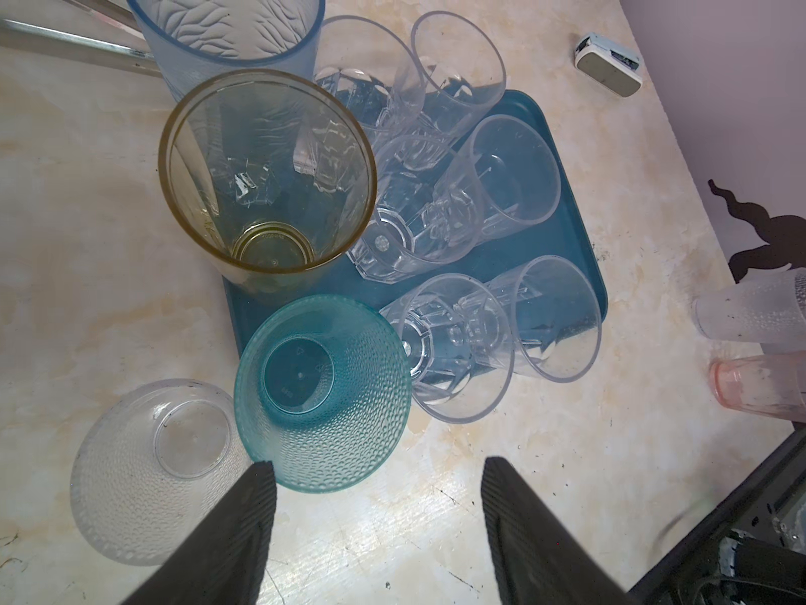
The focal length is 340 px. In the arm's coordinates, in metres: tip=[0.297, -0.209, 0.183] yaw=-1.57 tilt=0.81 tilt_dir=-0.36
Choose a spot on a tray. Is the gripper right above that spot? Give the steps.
Tray: at (560, 236)
Where the gripper would land: (312, 438)
Offset right in the image: about 0.285 m
Offset up in the image: about 0.181 m
Image right, in the arm's axes = (cos(yaw), sin(yaw)) = (cos(-1.57), sin(-1.57)) = (0.001, -1.000)
Image up, in the arm's axes = (-sin(yaw), cos(yaw)) = (1.000, 0.001)
Move = offset right * image right + offset up * image up = 0.285 * (0.001, -1.000) + 0.181 * (1.000, 0.001) = (0.181, -0.285) m
New position = tip + move = (0.297, -0.209) + (0.181, -0.285) = (0.478, -0.494) m
Distance to move = sqrt(0.181^2 + (-0.285)^2) = 0.338 m
Lined up (within 0.02 m)? 0.338 >= 0.02, so no
